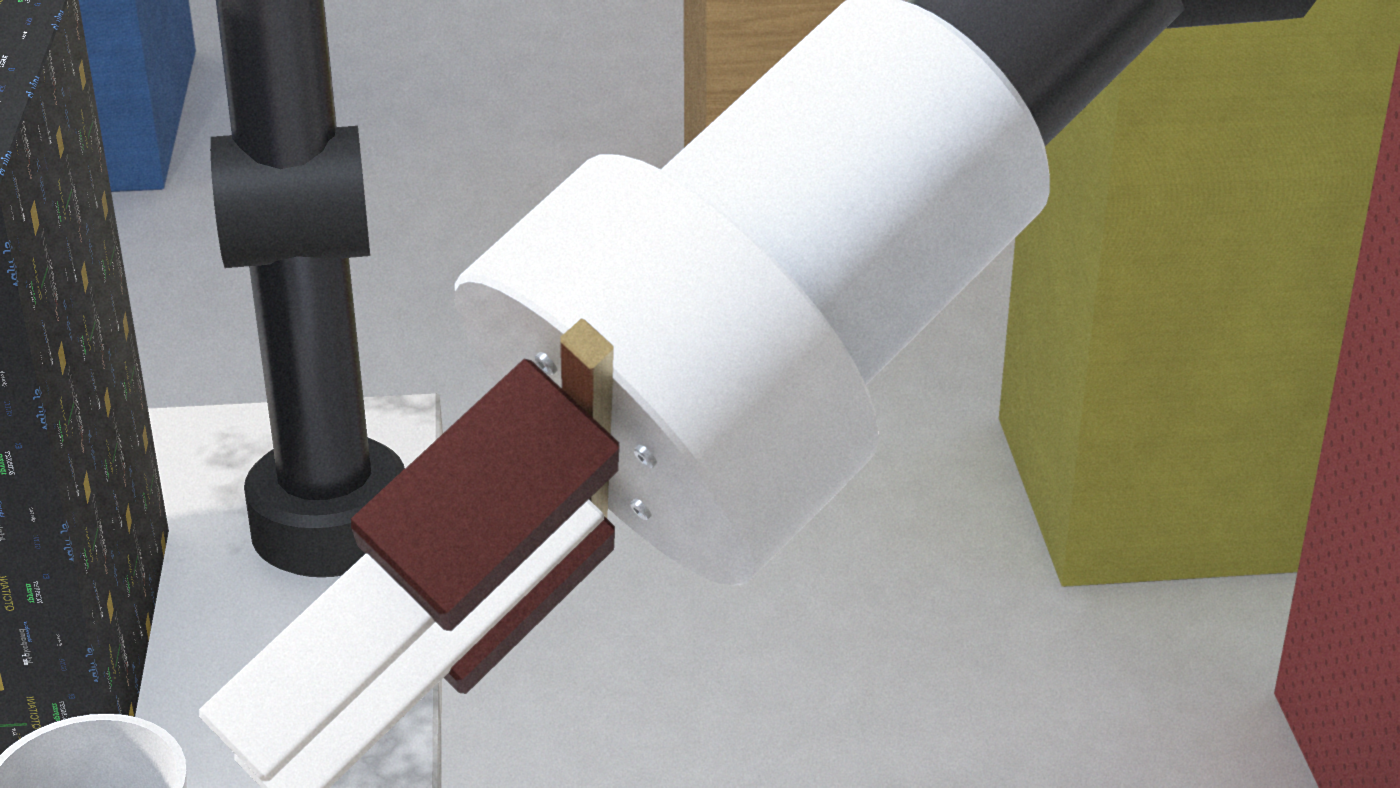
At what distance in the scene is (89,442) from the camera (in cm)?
83.7

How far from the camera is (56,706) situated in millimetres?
834

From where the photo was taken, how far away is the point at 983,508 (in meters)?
2.383

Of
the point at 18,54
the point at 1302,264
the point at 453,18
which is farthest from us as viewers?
the point at 453,18

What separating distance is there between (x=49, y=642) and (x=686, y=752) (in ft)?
4.228

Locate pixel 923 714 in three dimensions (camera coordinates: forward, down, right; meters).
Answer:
(2.104, 0.311, 0.217)

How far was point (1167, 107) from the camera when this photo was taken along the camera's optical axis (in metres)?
1.962

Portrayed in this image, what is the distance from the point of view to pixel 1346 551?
1914mm

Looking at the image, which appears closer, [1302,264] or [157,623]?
[157,623]

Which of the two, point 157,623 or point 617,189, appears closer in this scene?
point 617,189

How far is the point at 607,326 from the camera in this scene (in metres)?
0.391

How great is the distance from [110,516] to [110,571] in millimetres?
22

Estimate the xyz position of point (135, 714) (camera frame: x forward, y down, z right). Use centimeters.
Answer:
(90.2, 13.3, -23.5)

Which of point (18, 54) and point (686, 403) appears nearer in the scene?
point (686, 403)

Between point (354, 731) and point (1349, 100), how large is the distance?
1720mm

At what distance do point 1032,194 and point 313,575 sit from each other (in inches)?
23.60

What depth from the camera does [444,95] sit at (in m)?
3.247

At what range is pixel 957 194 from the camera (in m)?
0.424

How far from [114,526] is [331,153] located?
17.5cm

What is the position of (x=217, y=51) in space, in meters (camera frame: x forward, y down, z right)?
(3.377, -0.534, -0.753)

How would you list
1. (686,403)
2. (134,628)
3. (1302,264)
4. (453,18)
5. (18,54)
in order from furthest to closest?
(453,18) → (1302,264) → (134,628) → (18,54) → (686,403)

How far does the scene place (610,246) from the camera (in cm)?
39.9

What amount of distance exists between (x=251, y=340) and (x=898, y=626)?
0.935 m
